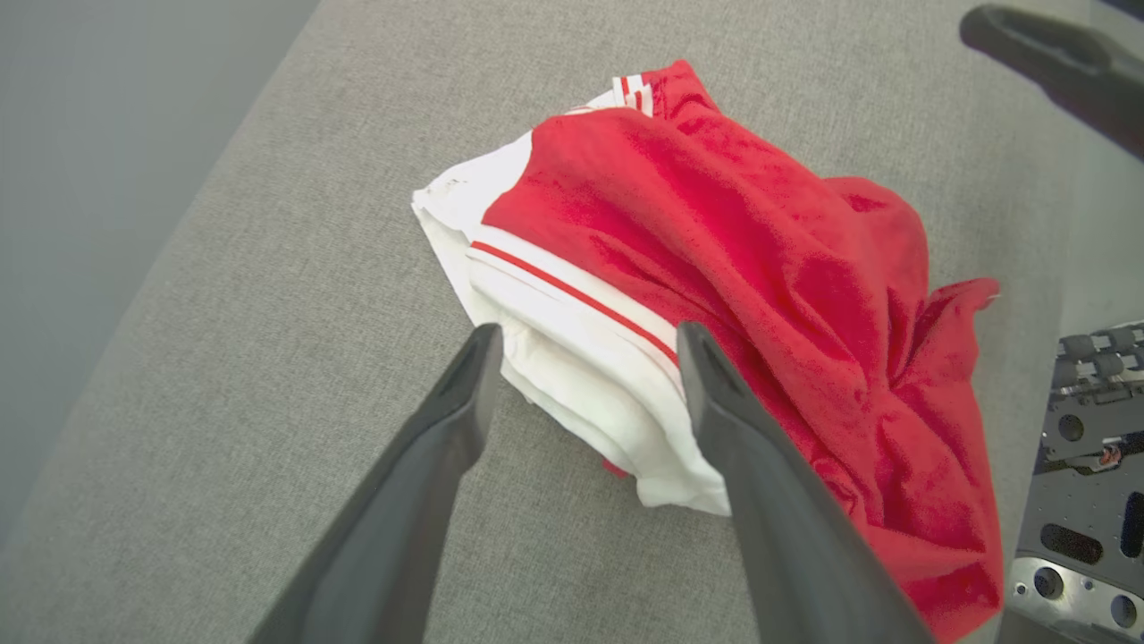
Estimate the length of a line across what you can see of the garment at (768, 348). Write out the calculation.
Actual span ≈ 26.7 cm
Endpoints: (469, 160), (992, 489)
Apparent span = √((992 - 469)² + (489 - 160)²) = 618 px
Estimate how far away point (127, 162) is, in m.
0.38
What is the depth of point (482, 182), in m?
0.21
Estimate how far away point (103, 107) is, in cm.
35.0
